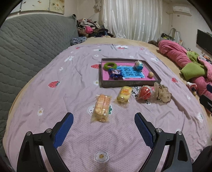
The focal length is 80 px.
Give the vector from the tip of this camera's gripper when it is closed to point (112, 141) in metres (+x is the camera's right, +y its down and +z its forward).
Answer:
(0.020, 0.095, 0.051)

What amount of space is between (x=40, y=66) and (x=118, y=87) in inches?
24.30

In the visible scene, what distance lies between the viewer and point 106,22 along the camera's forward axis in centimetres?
182.8

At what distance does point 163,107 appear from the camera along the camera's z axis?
25.0cm

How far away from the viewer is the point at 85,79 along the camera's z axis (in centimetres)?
37.7

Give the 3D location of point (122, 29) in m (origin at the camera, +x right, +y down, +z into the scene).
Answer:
(0.534, -1.866, 1.956)

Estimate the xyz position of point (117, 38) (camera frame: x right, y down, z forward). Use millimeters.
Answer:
(247, -1020, 1349)

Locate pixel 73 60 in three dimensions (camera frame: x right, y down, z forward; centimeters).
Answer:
(-22.8, -22.1, 53.1)

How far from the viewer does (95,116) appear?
0.232 meters

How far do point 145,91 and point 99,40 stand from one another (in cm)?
124.2

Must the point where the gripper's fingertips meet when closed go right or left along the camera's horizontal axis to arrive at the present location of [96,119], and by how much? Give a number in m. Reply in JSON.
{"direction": "left", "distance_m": 0.023}

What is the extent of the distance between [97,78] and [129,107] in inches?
8.18

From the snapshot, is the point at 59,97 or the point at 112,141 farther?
the point at 59,97

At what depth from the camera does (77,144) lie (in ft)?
0.556

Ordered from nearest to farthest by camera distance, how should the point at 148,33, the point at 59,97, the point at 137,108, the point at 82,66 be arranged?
1. the point at 137,108
2. the point at 59,97
3. the point at 82,66
4. the point at 148,33

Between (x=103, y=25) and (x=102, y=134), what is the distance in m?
2.684

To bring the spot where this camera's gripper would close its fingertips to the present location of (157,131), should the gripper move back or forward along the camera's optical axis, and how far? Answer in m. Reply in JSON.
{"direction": "back", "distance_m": 0.068}

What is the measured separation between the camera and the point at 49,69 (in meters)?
0.441

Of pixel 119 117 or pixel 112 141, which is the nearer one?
pixel 112 141

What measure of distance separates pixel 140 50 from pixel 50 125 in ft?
3.200

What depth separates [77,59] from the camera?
538 millimetres

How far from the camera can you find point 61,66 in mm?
462

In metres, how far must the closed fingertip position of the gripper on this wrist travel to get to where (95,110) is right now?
0.106

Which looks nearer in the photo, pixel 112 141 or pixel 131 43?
pixel 112 141

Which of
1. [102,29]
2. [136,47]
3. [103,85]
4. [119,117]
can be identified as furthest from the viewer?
[102,29]

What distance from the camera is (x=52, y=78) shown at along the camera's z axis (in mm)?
371

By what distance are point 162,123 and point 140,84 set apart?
0.662 feet
